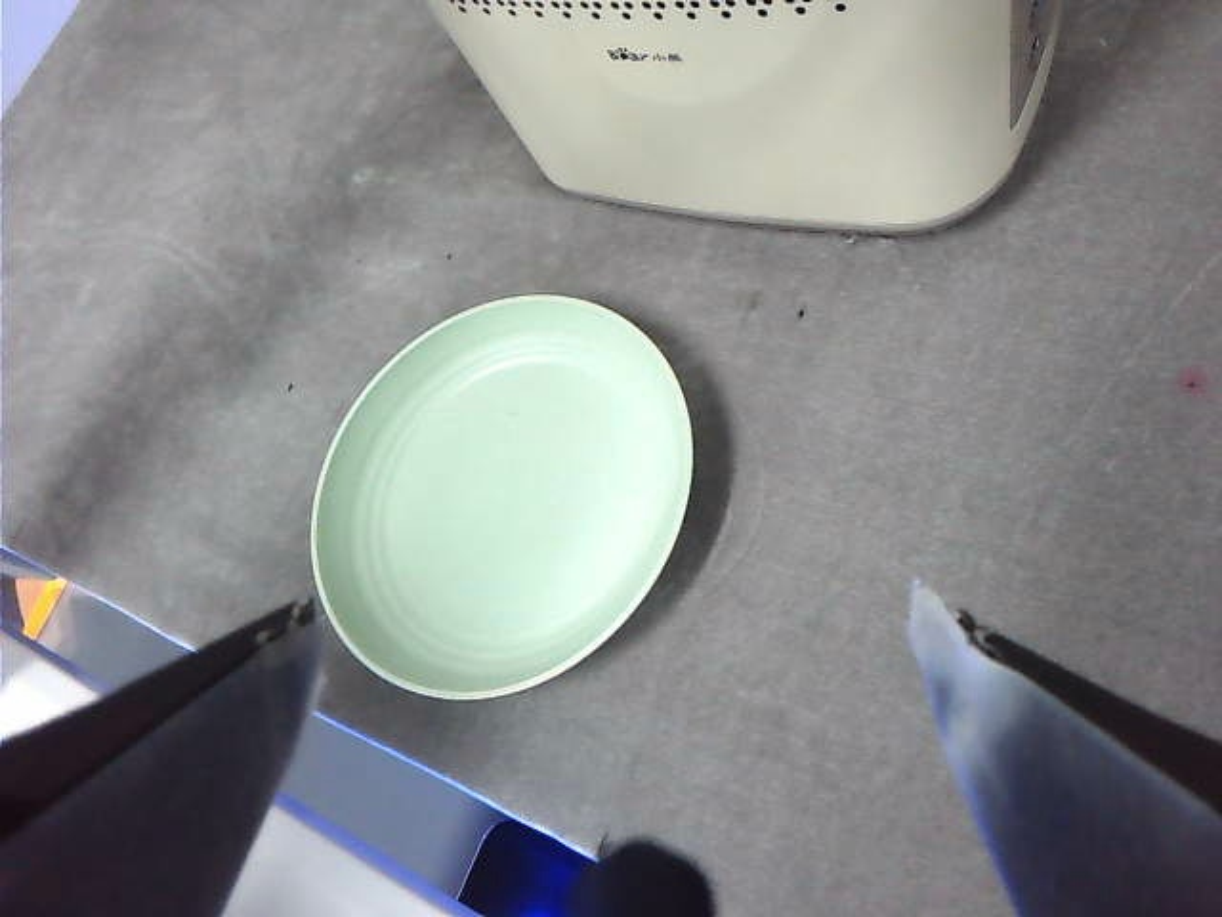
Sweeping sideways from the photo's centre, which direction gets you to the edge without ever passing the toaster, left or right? left
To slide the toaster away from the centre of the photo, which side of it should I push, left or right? left
